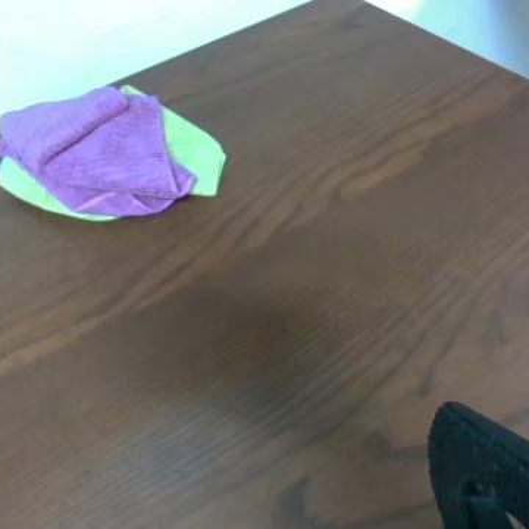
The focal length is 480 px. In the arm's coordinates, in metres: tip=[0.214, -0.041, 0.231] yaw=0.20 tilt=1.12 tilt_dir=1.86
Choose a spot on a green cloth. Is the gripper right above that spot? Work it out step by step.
Green cloth: at (194, 149)
Where the gripper would land: below the picture
Offset right in the picture ≈ -0.042 m
Offset up in the picture ≈ 0.363 m
Picture right, in the arm's axes = (cos(yaw), sin(yaw)) = (cos(0.20), sin(0.20)) = (0.980, 0.199)
Picture up, in the arm's axes = (-sin(yaw), cos(yaw)) = (-0.199, 0.980)
Move = offset right × picture right + offset up × picture up = -0.042 × (0.980, 0.199) + 0.363 × (-0.199, 0.980) = (-0.113, 0.347) m
New position = tip + move = (0.214, -0.041) + (-0.113, 0.347) = (0.101, 0.306) m
Length of the move = √((-0.113)² + 0.347²) = 0.365 m
Lined up (within 0.02 m)? 0.365 ≥ 0.02, so no
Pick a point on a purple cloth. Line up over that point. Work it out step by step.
Purple cloth: at (87, 144)
Where the gripper would land: below the picture
Offset right in the picture ≈ -0.138 m
Offset up in the picture ≈ 0.338 m
Picture right, in the arm's axes = (cos(yaw), sin(yaw)) = (cos(0.20), sin(0.20)) = (0.980, 0.199)
Picture up, in the arm's axes = (-sin(yaw), cos(yaw)) = (-0.199, 0.980)
Move = offset right × picture right + offset up × picture up = -0.138 × (0.980, 0.199) + 0.338 × (-0.199, 0.980) = (-0.203, 0.304) m
New position = tip + move = (0.214, -0.041) + (-0.203, 0.304) = (0.011, 0.263) m
Length of the move = √((-0.203)² + 0.304²) = 0.366 m
Lined up already (within 0.02 m)? 0.366 ≥ 0.02, so no
